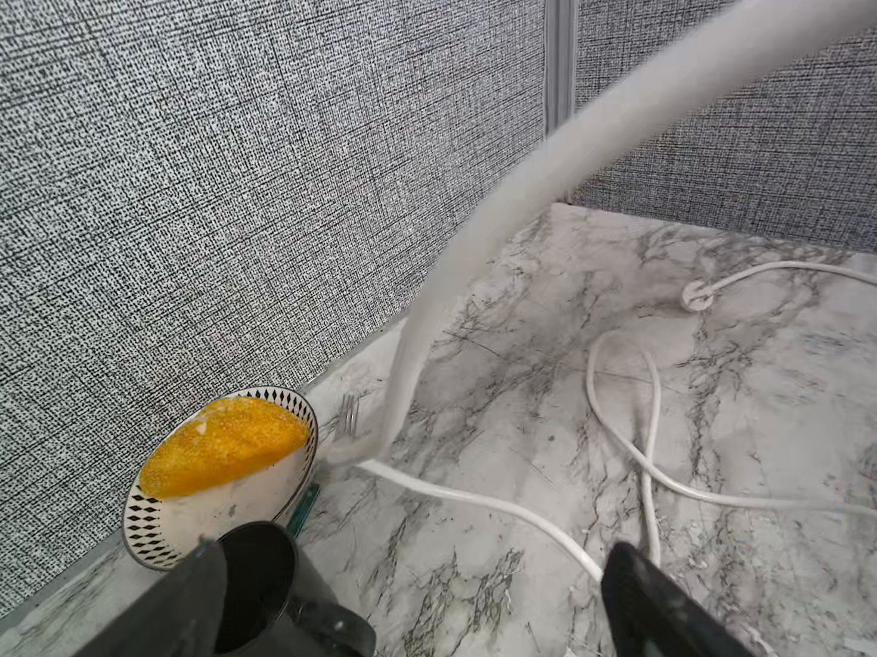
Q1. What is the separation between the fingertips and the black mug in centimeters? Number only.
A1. 20.8

